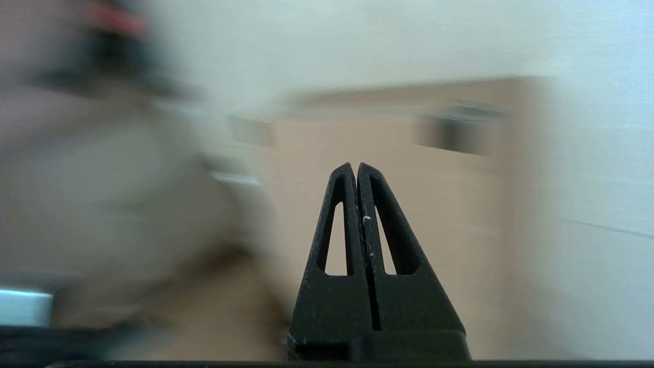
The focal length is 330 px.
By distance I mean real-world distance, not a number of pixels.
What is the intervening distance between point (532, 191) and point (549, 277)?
0.370 ft

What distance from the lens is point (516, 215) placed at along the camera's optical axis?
376 mm

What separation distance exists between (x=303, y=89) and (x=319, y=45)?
0.081 metres

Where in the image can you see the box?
(434,204)

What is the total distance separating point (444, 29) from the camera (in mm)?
331

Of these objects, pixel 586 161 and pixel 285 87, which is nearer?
pixel 586 161

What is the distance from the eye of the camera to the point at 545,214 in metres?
0.351

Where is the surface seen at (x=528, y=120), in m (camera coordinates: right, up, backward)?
(0.195, 0.063, -0.320)

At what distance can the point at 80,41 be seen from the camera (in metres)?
0.835

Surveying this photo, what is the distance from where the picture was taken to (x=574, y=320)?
0.384 metres

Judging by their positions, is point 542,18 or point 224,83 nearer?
point 542,18

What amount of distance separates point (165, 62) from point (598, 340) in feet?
3.178

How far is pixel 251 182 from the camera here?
31.91 inches

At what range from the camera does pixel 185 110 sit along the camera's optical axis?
2.864 ft

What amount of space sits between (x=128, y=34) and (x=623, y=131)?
1.021 metres

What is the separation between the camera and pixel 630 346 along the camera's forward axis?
35.2 cm

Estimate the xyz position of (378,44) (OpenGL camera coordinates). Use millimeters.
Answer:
(60, 165, -389)
